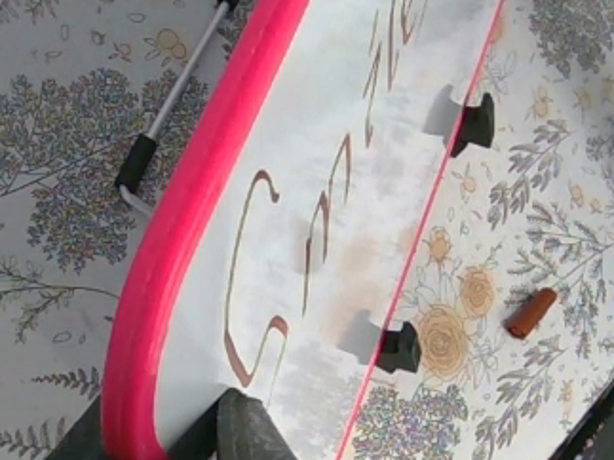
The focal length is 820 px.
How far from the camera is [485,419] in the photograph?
48.4 cm

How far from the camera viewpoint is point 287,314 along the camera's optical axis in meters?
0.173

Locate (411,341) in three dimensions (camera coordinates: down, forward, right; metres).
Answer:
(0.055, 0.405, 0.050)

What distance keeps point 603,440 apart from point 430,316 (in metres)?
0.164

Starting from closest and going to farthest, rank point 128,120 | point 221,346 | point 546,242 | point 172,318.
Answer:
point 172,318, point 221,346, point 128,120, point 546,242

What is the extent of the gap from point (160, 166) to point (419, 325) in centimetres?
17.5

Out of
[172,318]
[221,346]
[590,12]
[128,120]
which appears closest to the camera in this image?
[172,318]

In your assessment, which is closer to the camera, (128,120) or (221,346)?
(221,346)

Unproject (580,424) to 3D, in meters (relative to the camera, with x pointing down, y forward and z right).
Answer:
(0.125, 0.537, 0.172)

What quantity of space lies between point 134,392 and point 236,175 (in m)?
0.032

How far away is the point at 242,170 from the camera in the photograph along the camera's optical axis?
4.43 inches

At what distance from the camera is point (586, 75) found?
59.3 centimetres

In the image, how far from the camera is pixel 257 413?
0.127 m

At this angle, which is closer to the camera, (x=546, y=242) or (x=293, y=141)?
(x=293, y=141)

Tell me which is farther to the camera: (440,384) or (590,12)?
(590,12)

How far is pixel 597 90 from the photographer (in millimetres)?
599

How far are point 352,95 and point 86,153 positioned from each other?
22.0 centimetres

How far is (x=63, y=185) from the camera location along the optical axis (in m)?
0.352

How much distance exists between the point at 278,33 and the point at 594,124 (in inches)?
20.33

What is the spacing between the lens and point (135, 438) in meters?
0.102

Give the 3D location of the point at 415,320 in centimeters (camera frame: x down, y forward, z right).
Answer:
(5.1, 46.4, 5.9)

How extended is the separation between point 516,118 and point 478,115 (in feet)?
0.257

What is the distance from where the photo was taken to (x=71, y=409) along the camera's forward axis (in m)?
0.330
